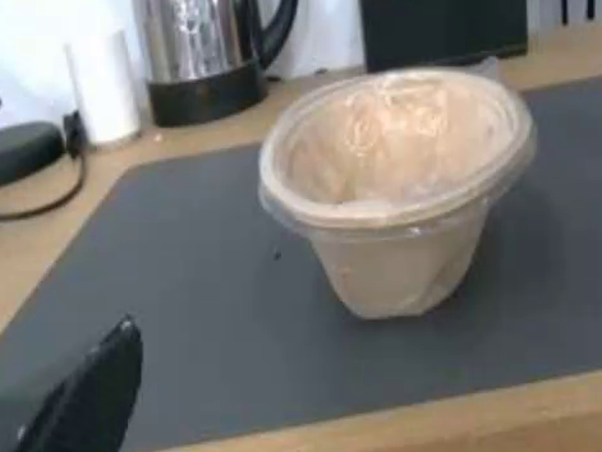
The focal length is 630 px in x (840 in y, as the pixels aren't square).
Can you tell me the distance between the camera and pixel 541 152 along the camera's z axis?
47.8cm

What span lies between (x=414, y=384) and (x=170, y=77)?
0.559 meters

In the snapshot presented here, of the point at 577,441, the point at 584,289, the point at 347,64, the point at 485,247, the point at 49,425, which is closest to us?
the point at 49,425

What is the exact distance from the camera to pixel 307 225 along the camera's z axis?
28.1 centimetres

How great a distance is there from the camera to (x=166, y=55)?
760 mm

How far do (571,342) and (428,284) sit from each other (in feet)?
0.233

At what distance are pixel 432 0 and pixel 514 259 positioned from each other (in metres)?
0.450

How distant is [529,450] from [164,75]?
2.018 ft

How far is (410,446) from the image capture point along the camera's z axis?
252 mm

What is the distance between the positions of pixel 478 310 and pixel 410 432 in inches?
3.44

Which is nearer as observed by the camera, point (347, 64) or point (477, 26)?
point (477, 26)

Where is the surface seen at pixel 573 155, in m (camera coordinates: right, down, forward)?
(0.210, -0.041, 0.465)

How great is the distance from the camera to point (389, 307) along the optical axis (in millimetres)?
317

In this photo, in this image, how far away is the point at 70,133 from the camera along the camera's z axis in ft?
2.571

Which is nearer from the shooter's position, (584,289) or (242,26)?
(584,289)

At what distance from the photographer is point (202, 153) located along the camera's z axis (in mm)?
663

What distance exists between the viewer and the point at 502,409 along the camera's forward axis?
25.6 cm

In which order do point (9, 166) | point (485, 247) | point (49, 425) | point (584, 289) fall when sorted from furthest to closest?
point (9, 166) > point (485, 247) > point (584, 289) > point (49, 425)

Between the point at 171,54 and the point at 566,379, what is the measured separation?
1.967 feet

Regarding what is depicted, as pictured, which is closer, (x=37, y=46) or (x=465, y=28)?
(x=465, y=28)

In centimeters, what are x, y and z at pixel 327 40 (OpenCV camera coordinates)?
(4.0, -19.7, 88.9)

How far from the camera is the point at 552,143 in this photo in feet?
1.619

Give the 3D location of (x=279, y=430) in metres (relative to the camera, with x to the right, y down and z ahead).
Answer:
(-0.009, 0.070, 0.278)
